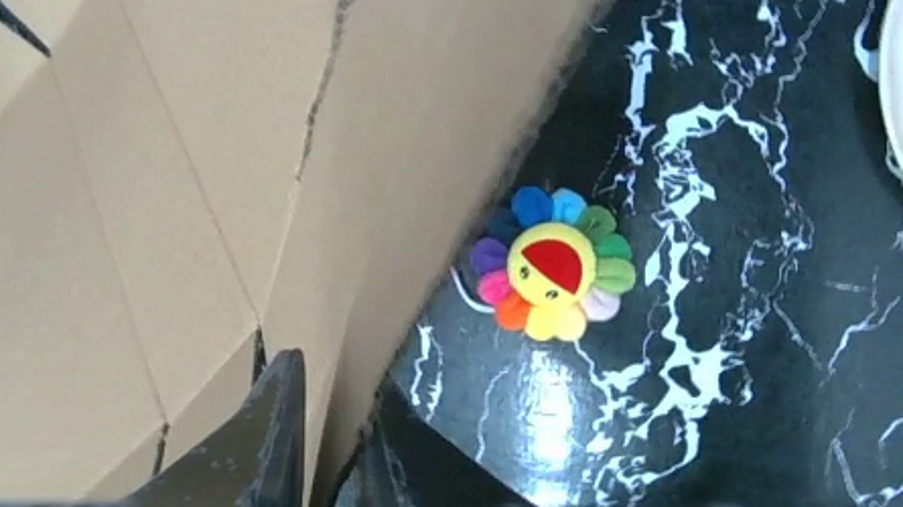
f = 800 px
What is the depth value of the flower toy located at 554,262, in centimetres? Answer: 36.6 centimetres.
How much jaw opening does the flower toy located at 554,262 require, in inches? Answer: 2.7 inches.
